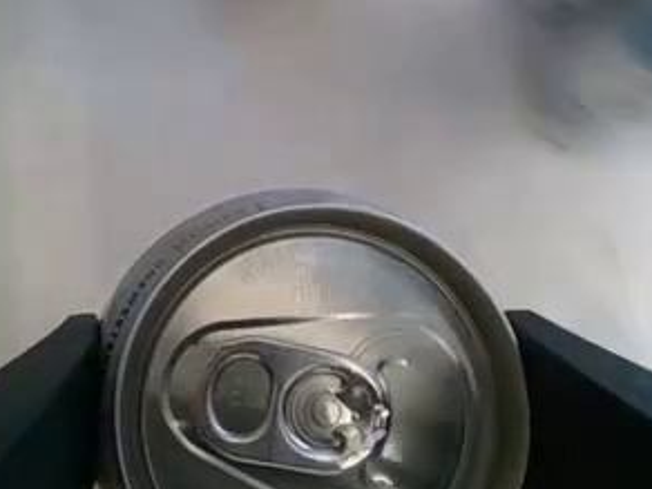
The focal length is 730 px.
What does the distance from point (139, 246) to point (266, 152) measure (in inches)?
3.16

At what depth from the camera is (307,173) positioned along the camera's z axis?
0.366 m

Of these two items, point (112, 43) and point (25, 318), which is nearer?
point (25, 318)

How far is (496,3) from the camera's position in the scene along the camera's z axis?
1.429 ft

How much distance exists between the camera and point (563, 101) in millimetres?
420

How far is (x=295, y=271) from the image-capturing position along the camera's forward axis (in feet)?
0.321

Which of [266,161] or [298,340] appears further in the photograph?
[266,161]

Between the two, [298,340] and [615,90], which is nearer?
[298,340]

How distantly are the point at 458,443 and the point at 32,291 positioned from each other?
252mm

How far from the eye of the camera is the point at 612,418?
0.079m

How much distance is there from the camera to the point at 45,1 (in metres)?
0.332

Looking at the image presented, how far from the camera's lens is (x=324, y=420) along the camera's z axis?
9.4 centimetres

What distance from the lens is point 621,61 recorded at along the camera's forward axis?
380 mm

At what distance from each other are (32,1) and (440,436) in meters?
0.313

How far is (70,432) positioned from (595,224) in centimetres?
39.2

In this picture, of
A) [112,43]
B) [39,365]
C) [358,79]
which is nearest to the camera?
[39,365]

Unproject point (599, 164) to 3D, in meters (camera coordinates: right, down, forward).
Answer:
(0.156, -0.047, 0.438)

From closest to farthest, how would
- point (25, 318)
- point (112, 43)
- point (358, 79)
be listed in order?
1. point (25, 318)
2. point (112, 43)
3. point (358, 79)

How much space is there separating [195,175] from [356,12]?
13.4cm

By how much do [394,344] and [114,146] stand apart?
0.263m

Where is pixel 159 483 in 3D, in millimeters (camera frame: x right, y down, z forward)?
(-21, 29, 88)

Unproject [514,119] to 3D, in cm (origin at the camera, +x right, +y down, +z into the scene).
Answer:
(10.4, -7.1, 42.3)

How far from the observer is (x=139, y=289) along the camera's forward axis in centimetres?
9.3
